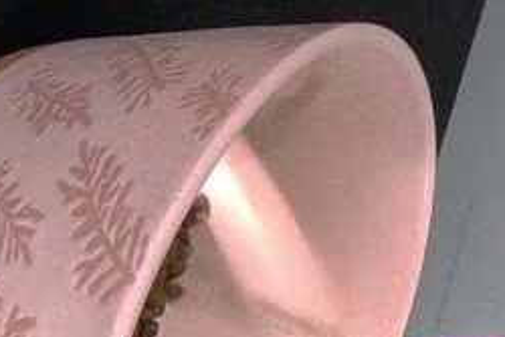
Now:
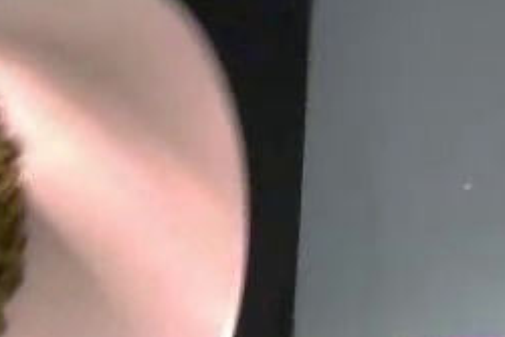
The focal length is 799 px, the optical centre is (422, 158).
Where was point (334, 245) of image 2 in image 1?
hidden
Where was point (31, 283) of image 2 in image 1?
[188, 296]
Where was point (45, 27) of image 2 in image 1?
[299, 71]
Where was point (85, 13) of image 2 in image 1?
[346, 68]
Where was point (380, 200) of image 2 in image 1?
[468, 233]
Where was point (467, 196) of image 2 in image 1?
out of view
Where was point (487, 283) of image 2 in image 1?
out of view
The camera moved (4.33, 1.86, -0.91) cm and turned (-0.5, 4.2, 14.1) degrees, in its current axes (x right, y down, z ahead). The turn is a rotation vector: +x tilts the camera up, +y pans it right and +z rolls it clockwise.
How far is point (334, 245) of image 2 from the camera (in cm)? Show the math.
In image 1: hidden, so can't triangulate
Depth ≈ 77.7 cm
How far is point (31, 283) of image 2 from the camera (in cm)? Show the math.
In image 1: (188, 296)
Lens distortion: small
Corrected for the turn = (188, 296) rotated by (0.5, -4.2, -14.1) degrees = (165, 353)
Shift in x = 165 - 31 = 134 px
Pixels from centre = 165 - 422 = -257 px
Depth = (focal length × move right - pixels from centre × move ahead) / shift = (799 × 4.33 - (-257) × (-0.91)) / 134 = (3459.67 - 233.87) / 134 = 3225.8 / 134 = 24.1 cm
